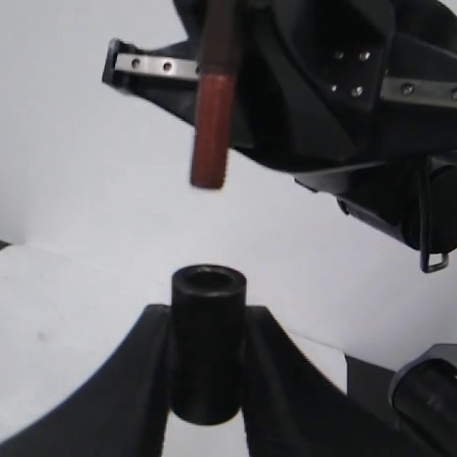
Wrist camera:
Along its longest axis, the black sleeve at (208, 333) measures 35 mm.
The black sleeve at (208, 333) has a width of 15 mm.
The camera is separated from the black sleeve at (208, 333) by 100 mm.
